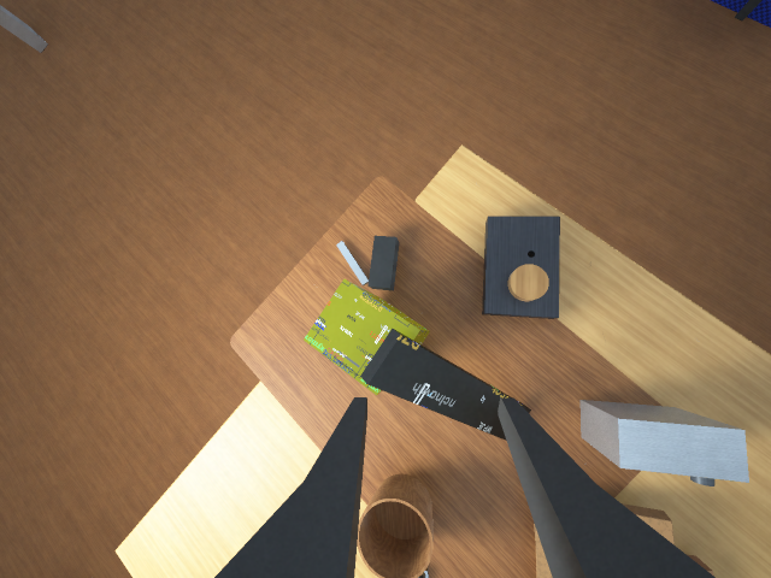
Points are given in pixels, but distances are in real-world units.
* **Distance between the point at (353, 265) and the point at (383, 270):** 2 inches
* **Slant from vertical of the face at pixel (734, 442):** 90 degrees
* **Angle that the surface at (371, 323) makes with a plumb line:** 90 degrees
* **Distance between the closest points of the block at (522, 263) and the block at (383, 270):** 4 inches
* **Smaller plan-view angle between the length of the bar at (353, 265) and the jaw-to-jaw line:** 56 degrees
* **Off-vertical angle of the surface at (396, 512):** 90 degrees
